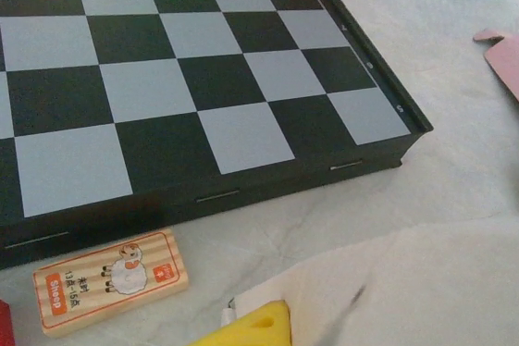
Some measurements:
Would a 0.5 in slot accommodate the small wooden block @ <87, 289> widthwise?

no

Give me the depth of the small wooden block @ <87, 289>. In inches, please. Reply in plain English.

From the lens, the small wooden block @ <87, 289> is about 6.1 in away.

